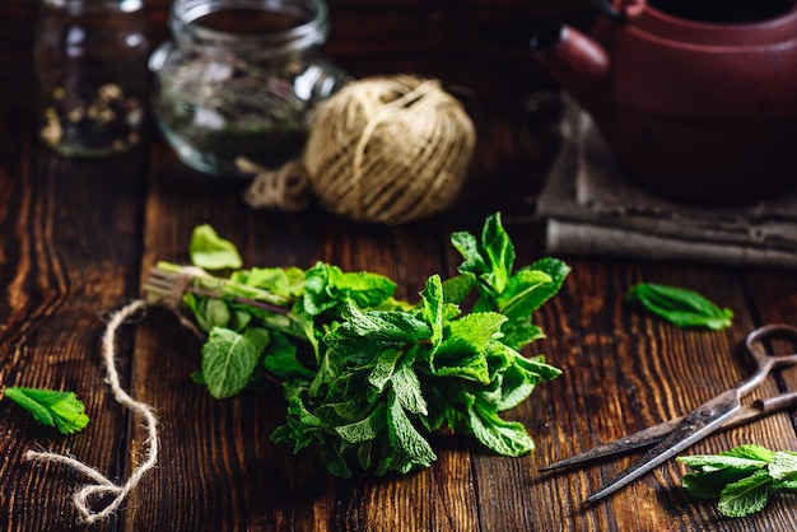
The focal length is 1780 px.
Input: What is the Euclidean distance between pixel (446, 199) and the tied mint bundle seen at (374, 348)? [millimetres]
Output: Approximately 212 millimeters
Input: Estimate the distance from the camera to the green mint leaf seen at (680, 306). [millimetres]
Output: Approximately 862 millimeters
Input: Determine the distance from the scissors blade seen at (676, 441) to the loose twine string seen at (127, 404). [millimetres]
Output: Approximately 241 millimeters
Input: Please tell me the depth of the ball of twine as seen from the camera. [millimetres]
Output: Approximately 898 millimeters
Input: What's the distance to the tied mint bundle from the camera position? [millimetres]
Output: Approximately 733 millimeters
